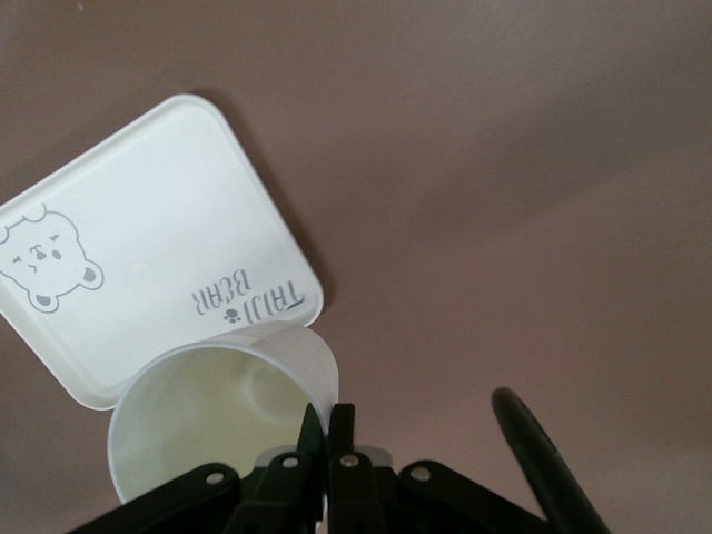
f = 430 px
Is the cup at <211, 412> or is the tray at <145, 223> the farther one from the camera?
tray
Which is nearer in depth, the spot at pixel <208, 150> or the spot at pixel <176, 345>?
spot at pixel <208, 150>
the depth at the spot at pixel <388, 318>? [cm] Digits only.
39.7
